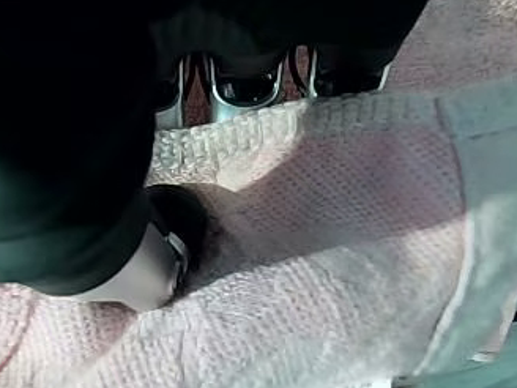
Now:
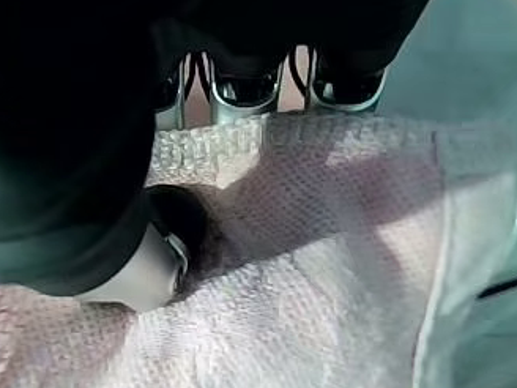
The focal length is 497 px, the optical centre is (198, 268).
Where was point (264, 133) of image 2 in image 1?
moved
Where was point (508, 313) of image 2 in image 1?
out of view
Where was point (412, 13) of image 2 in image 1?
on the gripper
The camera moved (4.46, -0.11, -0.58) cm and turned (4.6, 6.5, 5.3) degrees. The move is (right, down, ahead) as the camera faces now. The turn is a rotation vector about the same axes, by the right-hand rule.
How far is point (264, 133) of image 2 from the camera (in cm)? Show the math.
Match in image 1: it moved, so can't triangulate
Depth by eye ≈ 11.9 cm
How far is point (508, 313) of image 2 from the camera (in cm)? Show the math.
Match in image 1: out of view, so can't triangulate
Depth by eye ≈ 53.4 cm
